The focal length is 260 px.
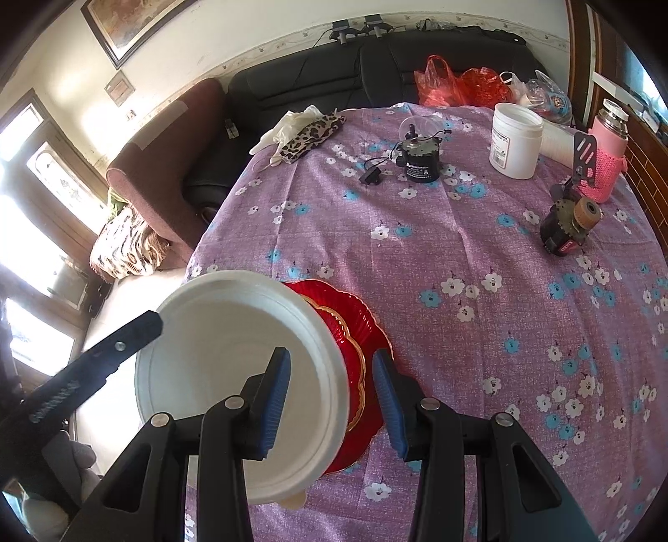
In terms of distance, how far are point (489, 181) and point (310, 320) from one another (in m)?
0.36

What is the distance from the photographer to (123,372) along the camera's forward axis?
134.0 centimetres

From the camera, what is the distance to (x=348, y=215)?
0.36 m

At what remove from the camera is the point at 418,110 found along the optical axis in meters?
0.44

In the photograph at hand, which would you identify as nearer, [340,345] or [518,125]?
[340,345]

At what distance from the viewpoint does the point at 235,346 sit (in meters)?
0.18

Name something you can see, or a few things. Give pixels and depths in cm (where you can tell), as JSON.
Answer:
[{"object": "small geared motor", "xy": [570, 224]}, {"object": "white jar", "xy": [515, 140], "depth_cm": 24.9}, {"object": "red plate", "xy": [355, 334], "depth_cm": 22.6}, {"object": "black motor", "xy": [419, 160], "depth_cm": 31.7}, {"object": "white bowl", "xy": [234, 375], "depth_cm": 17.3}, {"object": "pink flask", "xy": [605, 154]}]

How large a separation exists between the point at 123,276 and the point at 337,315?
2.43 metres

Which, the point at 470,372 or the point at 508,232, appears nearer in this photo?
the point at 470,372

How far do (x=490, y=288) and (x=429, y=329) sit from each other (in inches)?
3.45

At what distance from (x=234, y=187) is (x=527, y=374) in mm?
583

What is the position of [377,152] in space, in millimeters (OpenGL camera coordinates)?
(87, 246, -416)

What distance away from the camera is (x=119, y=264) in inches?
62.15

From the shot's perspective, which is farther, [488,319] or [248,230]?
[248,230]

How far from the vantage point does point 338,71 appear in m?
0.96

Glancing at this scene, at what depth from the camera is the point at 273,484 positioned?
0.361 ft

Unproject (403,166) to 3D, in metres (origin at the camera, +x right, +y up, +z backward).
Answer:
(0.116, 0.191, -0.362)

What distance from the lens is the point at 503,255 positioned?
0.26 m
